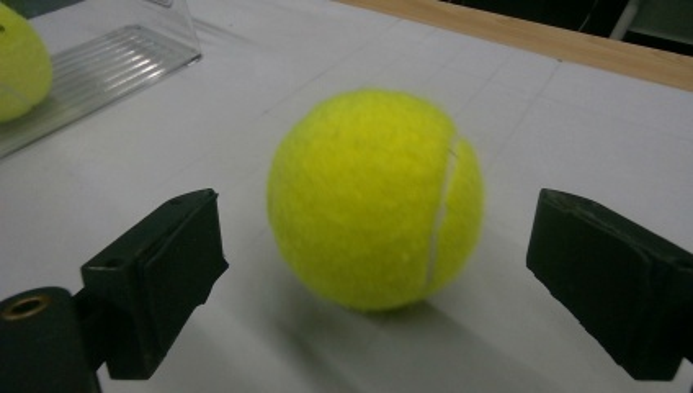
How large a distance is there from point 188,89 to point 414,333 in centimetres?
19.5

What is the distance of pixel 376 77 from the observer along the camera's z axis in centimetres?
22.4

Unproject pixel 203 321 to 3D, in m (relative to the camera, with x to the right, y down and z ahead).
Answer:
(-0.049, 0.043, 0.123)

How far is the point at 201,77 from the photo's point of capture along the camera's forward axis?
0.230 meters

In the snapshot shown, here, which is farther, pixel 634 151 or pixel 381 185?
pixel 634 151

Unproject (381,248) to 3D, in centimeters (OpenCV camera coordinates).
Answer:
(0.9, 1.2, 8.5)

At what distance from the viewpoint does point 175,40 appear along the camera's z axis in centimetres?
24.6

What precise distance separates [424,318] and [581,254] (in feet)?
0.187

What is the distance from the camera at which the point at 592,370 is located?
0.109 m

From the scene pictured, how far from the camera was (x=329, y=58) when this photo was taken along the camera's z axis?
24.3 centimetres

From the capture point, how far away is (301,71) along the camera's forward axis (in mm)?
232

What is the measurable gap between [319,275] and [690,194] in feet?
0.552

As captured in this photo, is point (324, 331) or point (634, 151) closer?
point (324, 331)

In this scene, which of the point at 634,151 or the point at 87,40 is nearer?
the point at 634,151

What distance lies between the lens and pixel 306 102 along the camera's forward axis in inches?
8.20

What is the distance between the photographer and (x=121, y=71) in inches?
9.28

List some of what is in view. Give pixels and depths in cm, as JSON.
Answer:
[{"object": "tray", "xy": [115, 63], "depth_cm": 24.3}, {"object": "ball", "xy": [376, 200], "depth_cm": 8.3}]

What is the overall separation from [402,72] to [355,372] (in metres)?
0.181
